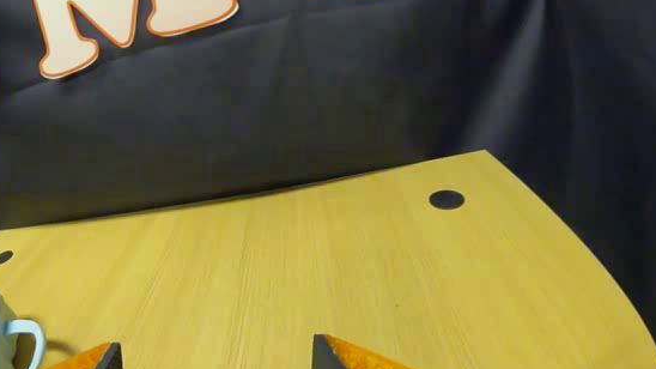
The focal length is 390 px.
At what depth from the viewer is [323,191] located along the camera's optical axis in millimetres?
670

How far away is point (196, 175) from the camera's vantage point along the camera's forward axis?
668 mm

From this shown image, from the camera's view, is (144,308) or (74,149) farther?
(74,149)

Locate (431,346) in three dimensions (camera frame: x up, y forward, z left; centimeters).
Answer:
(-17.6, 34.3, -11.3)

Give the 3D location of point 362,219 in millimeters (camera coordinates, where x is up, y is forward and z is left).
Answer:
(-59, 571, -52)

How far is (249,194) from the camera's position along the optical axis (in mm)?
695

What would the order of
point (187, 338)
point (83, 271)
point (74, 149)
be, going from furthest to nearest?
point (74, 149) > point (83, 271) > point (187, 338)

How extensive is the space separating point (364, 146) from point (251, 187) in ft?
0.728

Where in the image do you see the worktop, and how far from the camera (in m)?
[284,304], 0.426 m

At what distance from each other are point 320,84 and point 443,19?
268mm

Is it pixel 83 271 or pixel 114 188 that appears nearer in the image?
pixel 83 271

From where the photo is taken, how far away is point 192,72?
59.1 centimetres

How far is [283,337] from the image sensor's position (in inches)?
14.98

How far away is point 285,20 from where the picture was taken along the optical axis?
22.85 inches

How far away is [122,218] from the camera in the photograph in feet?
2.181

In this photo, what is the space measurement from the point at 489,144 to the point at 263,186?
456 mm

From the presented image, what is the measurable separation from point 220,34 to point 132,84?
0.185 metres

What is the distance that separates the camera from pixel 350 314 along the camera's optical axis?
15.86 inches
